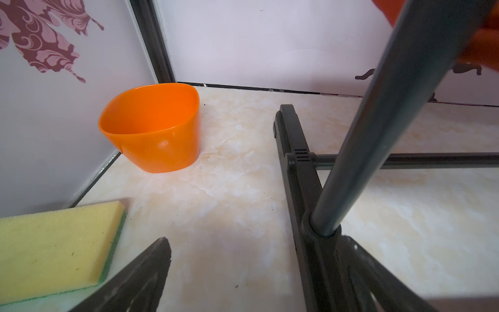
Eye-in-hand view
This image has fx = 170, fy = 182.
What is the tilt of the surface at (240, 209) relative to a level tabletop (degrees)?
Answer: 0°
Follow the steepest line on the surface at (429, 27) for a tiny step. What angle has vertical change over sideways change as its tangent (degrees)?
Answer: 81°
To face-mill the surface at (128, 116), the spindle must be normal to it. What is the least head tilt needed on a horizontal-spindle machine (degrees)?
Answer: 11°
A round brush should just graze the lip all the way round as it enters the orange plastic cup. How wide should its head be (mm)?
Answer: 110 mm
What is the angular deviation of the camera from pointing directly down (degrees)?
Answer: 44°
